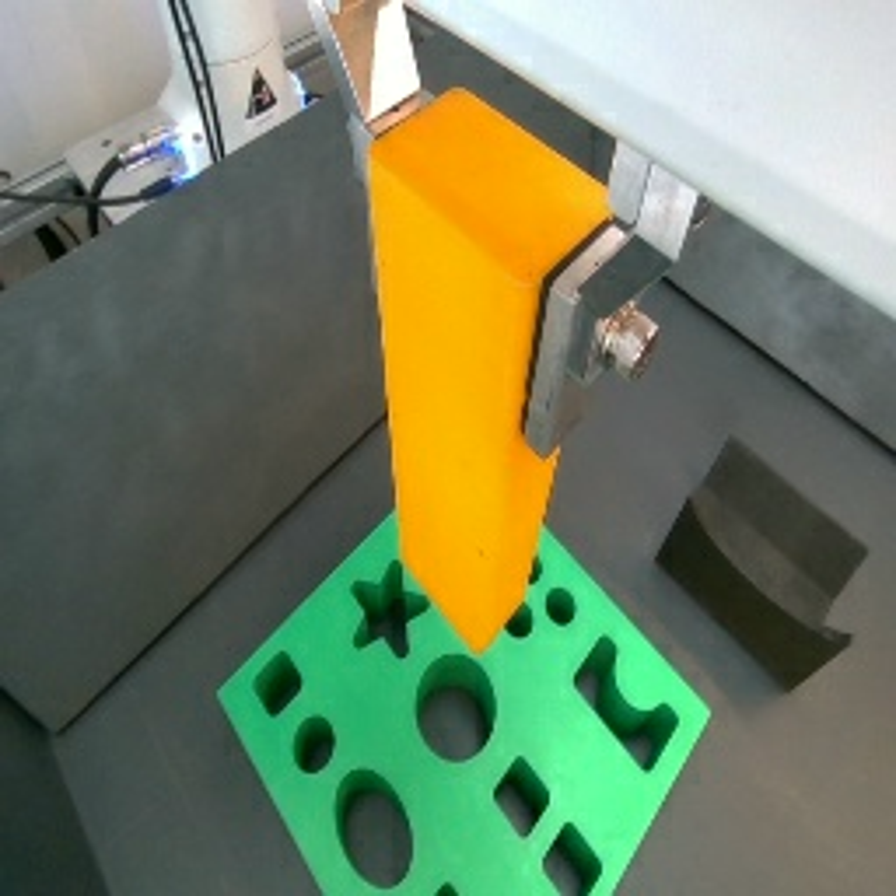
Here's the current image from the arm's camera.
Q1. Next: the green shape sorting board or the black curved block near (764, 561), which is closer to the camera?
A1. green shape sorting board

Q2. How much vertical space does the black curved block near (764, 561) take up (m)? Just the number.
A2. 0.063

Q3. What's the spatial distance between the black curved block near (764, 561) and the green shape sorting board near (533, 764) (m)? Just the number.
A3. 0.252

